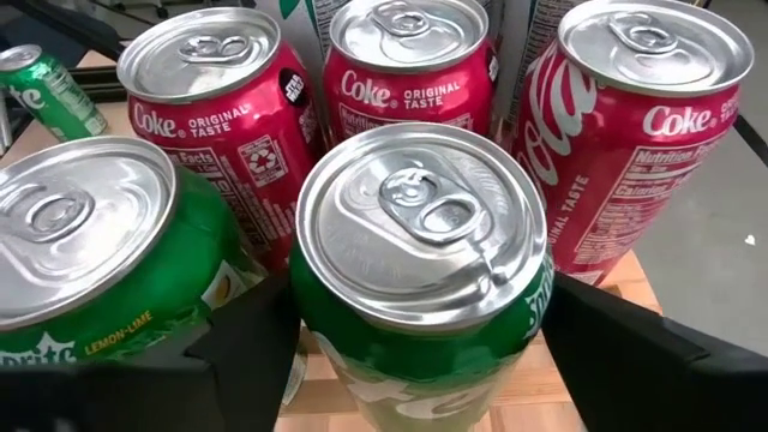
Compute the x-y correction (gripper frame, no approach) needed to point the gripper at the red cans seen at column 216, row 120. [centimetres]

left by 6.5 and up by 4.1

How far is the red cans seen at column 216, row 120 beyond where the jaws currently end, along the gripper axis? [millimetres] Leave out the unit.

29

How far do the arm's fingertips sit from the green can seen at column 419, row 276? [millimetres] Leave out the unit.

34

